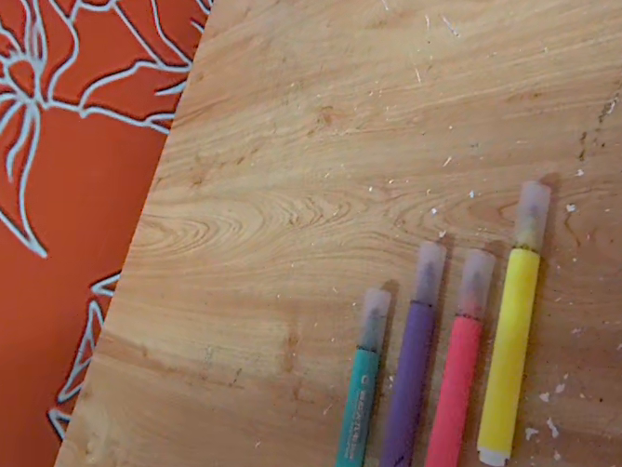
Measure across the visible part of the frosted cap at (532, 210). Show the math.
True size ≈ 3.4 cm
Edge pixels: (527, 248), (537, 182)
Size in the image = √((537 − 527)² + (248 − 182)²) = 67 px
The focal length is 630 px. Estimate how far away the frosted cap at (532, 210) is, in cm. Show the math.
Distance = focal length × true size / size in the image = 630 × 3.4 / 67 = 32.0 cm
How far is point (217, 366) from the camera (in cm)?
49.3
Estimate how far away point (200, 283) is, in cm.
56.1
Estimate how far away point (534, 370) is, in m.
0.30
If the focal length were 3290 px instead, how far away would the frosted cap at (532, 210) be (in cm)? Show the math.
Distance = focal length × true size / size in the image = 3290 × 3.4 / 67 = 167.0 cm
